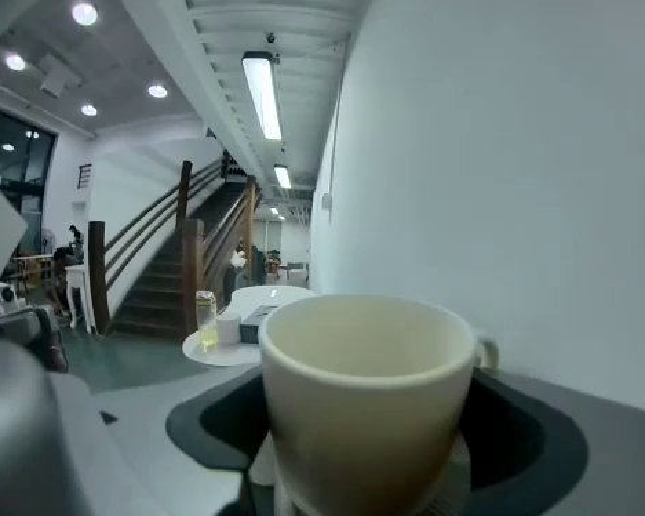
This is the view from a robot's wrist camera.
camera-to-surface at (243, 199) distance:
3.6 meters
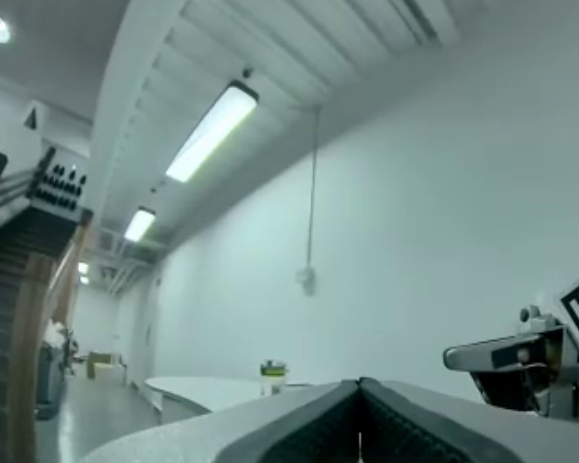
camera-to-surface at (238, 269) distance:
2.0 meters
